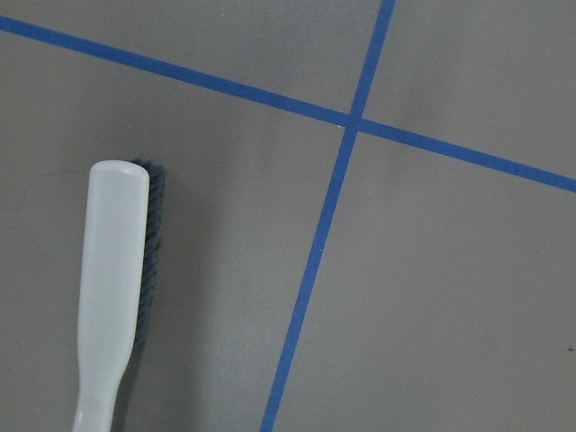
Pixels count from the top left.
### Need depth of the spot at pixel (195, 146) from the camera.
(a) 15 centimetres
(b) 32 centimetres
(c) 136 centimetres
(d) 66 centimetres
(b)

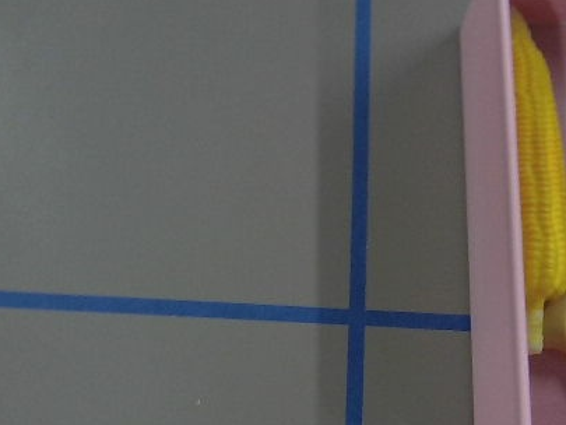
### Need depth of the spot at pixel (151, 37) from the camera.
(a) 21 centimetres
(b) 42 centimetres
(b)

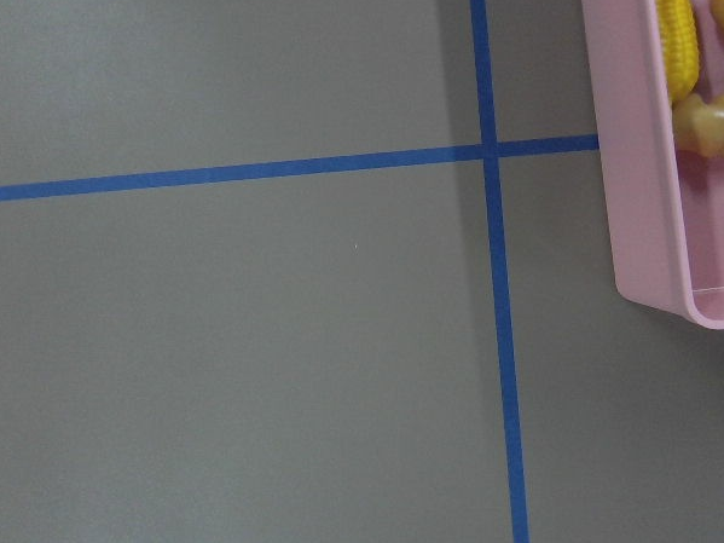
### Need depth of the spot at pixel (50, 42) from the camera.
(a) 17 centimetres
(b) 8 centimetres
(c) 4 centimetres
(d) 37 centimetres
(d)

